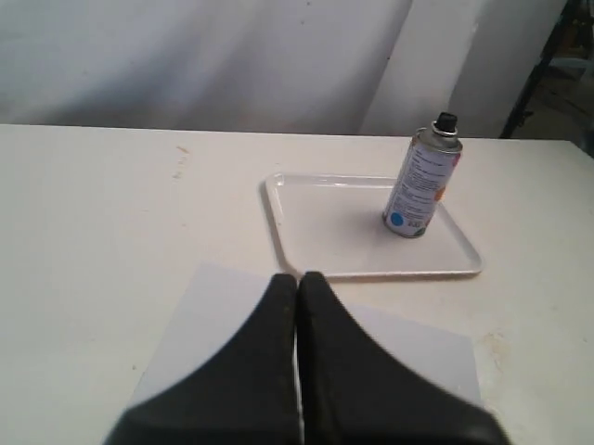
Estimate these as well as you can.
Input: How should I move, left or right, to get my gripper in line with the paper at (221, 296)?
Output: Going by the photo, left.
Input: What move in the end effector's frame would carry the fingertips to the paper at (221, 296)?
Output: Shift 0.077 m to the left, 0.183 m down and 0.304 m forward.
